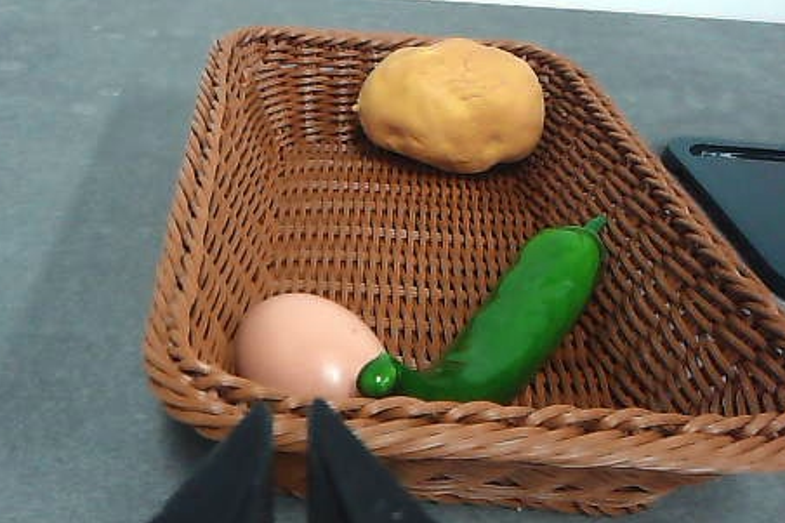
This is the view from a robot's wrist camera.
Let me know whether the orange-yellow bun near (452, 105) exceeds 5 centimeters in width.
Yes.

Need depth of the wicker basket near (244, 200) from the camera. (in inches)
Around 13.2 inches.

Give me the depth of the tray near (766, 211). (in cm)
Around 43.0 centimeters.

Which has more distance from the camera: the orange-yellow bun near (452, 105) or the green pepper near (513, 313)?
The orange-yellow bun.

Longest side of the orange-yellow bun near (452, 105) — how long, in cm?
Around 9.2 centimeters.

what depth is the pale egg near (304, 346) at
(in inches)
Around 9.5 inches.

